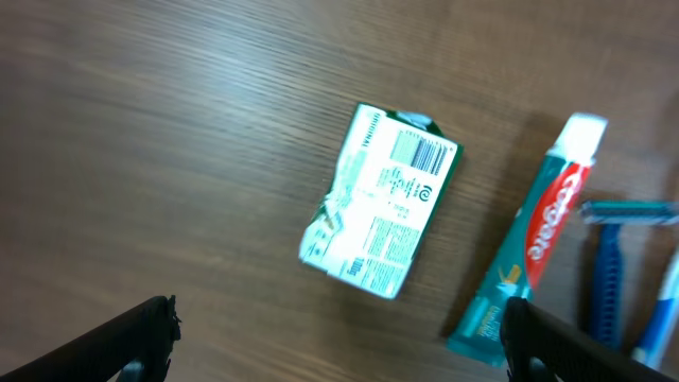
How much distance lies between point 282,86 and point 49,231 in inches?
7.00

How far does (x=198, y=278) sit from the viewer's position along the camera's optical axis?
8.49 inches

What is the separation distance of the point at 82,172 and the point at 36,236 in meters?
0.054

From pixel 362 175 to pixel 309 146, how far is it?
0.144ft

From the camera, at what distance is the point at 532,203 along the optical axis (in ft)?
0.595

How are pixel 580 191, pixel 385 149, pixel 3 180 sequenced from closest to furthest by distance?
pixel 385 149
pixel 580 191
pixel 3 180

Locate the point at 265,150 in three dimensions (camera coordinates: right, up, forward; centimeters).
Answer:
(-4.4, 2.5, 20.4)

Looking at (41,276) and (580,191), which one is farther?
(41,276)

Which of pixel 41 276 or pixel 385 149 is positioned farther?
pixel 41 276

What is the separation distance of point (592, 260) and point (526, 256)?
0.049m

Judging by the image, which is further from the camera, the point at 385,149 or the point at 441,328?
the point at 441,328

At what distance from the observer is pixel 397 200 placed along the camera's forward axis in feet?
0.575

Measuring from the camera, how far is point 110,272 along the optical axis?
21.9 cm

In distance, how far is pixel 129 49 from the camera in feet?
0.665

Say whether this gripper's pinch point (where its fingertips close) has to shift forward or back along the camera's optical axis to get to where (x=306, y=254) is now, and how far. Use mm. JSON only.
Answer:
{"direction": "forward", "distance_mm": 86}

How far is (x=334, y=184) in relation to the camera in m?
0.178

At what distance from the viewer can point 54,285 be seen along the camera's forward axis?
0.732 feet

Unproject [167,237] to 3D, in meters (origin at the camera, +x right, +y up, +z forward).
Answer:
(-0.109, -0.028, 0.214)

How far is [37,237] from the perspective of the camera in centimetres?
22.0

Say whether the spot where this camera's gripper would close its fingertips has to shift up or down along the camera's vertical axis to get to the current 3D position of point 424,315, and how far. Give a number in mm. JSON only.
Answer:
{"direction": "down", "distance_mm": 41}

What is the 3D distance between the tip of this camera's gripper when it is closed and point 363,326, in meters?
0.127

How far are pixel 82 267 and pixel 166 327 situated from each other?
0.178m

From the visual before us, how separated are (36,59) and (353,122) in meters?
0.199

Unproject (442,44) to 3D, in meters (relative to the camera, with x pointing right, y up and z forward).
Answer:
(0.056, 0.082, 0.190)

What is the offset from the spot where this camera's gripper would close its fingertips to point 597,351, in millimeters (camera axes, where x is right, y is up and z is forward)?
(49, 4, -32)

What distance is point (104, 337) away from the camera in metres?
0.069

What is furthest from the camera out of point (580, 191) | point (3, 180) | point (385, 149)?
point (3, 180)
